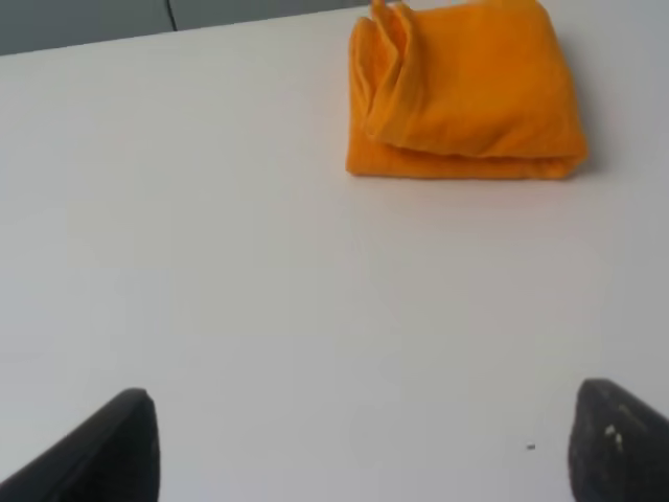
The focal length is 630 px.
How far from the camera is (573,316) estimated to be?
1.402ft

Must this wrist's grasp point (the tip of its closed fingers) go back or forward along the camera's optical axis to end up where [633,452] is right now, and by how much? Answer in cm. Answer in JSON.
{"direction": "back", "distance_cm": 2.5}

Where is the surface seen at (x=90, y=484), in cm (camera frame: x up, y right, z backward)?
(-3.3, -3.6, -9.3)

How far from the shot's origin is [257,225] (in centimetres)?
46.0

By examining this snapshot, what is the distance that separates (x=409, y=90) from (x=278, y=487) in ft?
0.91

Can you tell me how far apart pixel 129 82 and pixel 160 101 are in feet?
0.13

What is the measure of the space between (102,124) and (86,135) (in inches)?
0.63

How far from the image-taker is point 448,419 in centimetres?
38.3

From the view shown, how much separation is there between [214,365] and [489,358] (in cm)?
17.4

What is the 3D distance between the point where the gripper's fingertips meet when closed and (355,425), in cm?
26.4

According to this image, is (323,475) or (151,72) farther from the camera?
(151,72)

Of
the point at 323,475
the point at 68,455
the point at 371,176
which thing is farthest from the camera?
the point at 371,176

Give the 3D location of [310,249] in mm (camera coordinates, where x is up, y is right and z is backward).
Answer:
(4, -21, -450)

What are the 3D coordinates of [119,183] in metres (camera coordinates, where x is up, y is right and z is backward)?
(0.054, -0.165, -0.478)

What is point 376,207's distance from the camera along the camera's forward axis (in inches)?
18.66

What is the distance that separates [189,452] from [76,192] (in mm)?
219

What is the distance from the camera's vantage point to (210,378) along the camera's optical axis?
392mm

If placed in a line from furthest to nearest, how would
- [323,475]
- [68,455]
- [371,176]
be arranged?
[371,176] > [323,475] > [68,455]

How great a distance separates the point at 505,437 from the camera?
379mm

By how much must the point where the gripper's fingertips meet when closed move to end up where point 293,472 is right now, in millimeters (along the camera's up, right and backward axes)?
(-93, -30, -238)

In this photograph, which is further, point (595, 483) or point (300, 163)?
point (300, 163)

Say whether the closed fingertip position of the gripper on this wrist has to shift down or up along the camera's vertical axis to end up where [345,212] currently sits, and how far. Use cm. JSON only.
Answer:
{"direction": "up", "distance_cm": 6.2}

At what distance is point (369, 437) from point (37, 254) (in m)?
0.26

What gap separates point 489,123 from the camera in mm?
455

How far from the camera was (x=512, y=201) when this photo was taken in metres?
0.48

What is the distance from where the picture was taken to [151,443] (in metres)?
0.12
